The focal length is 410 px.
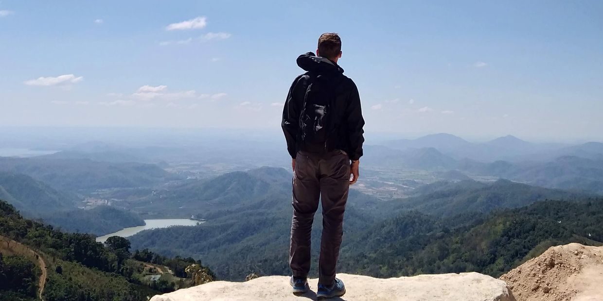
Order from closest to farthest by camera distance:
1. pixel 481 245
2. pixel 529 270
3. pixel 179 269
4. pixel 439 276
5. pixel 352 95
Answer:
pixel 352 95
pixel 439 276
pixel 529 270
pixel 179 269
pixel 481 245

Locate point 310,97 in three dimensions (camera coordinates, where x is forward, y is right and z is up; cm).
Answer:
(450, 10, 58)

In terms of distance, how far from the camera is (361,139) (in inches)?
177

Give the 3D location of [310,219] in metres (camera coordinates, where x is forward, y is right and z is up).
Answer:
(4.84, 0.10, -0.81)

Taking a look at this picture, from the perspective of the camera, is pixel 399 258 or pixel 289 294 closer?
pixel 289 294

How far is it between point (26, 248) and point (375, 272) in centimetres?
5038

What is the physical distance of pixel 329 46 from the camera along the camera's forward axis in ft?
15.0

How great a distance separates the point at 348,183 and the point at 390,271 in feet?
228

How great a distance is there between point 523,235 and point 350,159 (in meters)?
71.8

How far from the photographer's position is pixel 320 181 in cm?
470

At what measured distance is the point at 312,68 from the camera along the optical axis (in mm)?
4578

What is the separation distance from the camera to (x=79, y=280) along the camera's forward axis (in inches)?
1663

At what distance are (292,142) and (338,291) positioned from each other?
6.03 feet

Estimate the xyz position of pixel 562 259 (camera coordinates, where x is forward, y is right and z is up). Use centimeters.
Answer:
(704, 443, -186)

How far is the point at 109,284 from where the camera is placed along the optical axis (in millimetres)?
43031

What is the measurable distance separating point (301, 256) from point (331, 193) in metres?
0.91

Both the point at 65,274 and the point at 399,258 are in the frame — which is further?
the point at 399,258

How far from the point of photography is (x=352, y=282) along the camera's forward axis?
220 inches

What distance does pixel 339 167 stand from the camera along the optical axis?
4.57m

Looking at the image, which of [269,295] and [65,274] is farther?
[65,274]

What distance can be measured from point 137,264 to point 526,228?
5963 centimetres

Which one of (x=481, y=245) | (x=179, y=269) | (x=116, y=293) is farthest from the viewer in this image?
(x=481, y=245)

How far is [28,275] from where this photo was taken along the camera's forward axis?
39.5 metres
